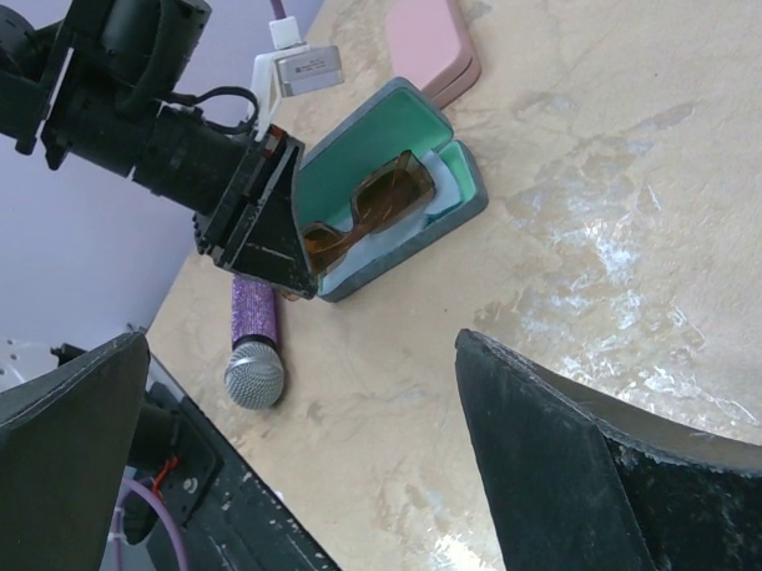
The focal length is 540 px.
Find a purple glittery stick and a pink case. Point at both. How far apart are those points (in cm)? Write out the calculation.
Purple glittery stick: at (257, 327), depth ≈ 48.0 cm
Pink case: at (429, 41), depth ≈ 47.4 cm
Difference across the image ≈ 29.3 cm
Depth difference = 48.0 − 47.4 = 0.6 cm
Total distance = √(difference across the image² + depth difference²) = √(29.3² + 0.6²) = 29.3 cm
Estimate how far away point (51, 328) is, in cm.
75.1
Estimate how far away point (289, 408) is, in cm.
45.3
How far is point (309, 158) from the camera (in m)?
0.429
